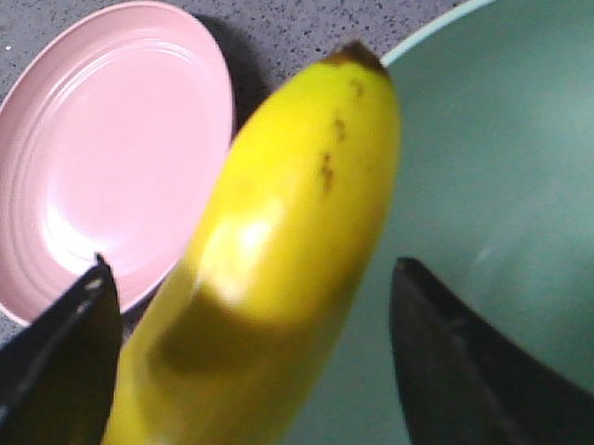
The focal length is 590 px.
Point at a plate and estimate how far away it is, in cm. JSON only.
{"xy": [110, 156], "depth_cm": 36.2}
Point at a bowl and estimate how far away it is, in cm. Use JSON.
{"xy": [508, 168], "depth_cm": 21.4}
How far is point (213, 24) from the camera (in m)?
0.36
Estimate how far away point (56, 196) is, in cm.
37.5
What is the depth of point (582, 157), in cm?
21.0
